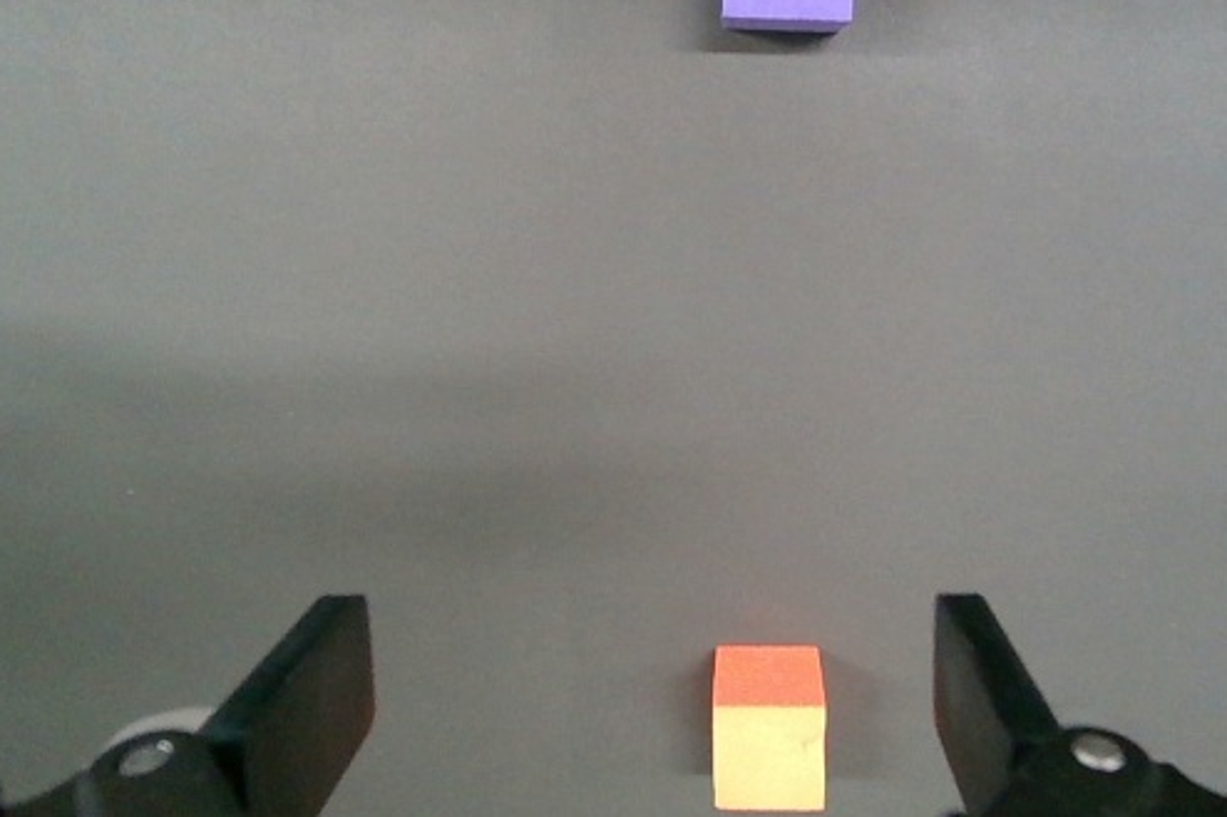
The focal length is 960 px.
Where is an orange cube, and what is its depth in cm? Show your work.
Pixel: (771, 708)
Opposite edges: (714, 728), (825, 728)
Size in the image = 825 − 714 = 111 px
Physical size ≈ 6.0 cm
Distance from the camera = focal length × physical size / size in the image = 960 × 6.0 / 111 = 51.9 cm
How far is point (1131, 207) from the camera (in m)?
0.519
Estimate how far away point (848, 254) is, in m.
0.530
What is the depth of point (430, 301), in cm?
54.4
